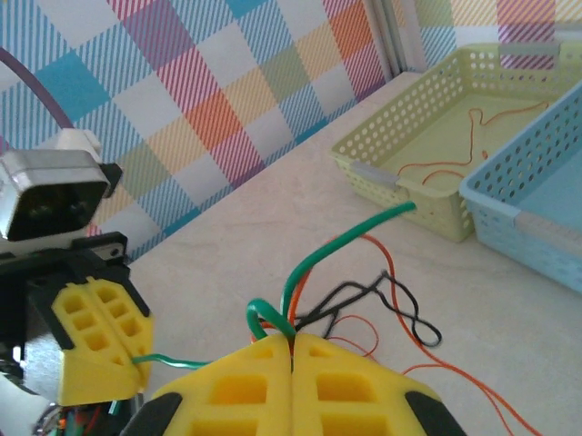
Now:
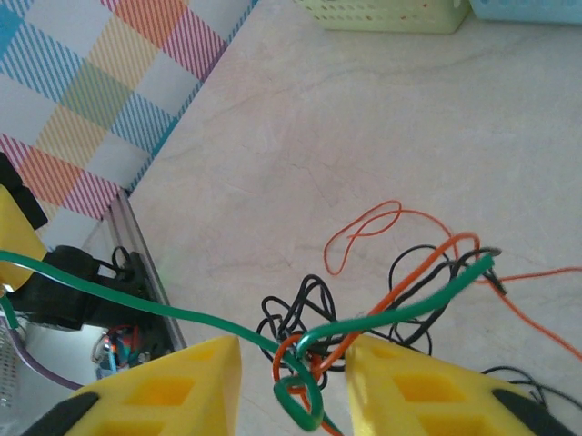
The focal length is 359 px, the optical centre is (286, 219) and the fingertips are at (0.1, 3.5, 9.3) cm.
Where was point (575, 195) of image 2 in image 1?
[537, 418]
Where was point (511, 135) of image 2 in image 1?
[492, 346]
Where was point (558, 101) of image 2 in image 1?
[531, 332]
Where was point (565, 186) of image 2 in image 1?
[530, 407]
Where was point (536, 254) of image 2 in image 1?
out of view
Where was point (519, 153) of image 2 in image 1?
[498, 364]
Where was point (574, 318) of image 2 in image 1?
out of view
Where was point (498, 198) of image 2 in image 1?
[477, 397]
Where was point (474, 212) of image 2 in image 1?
[455, 402]
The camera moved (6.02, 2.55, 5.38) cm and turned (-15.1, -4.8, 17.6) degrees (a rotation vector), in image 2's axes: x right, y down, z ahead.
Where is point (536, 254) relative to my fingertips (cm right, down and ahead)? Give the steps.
Match in image 1: out of view, so can't triangulate
Depth ≈ 21.0 cm
Right of the camera ≈ 14.8 cm
Down from the camera ≈ 2.1 cm
From the fingertips = (right, down, depth) - fingertips = (14.8, 2.1, 21.0) - (0.1, 3.5, 9.3) = (14.7, -1.4, 11.7) cm
Would closing now pinch that exact spot? no
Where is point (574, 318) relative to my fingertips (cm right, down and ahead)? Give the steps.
Match in image 1: out of view, so can't triangulate
Depth ≈ 18.9 cm
Right of the camera ≈ 15.3 cm
Down from the camera ≈ 5.3 cm
From the fingertips = (right, down, depth) - fingertips = (15.3, 5.3, 18.9) - (0.1, 3.5, 9.3) = (15.2, 1.8, 9.6) cm
Would closing now pinch that exact spot? no
